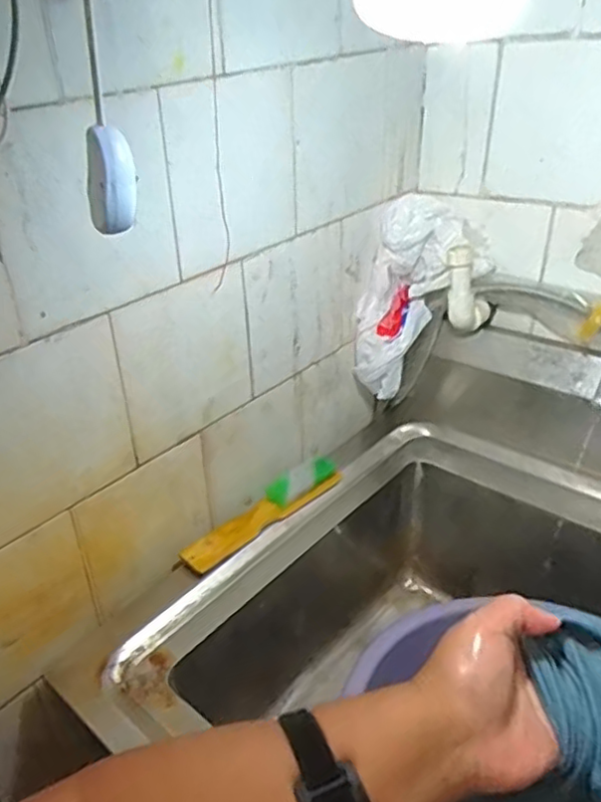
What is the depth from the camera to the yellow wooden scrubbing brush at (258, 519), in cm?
65.4
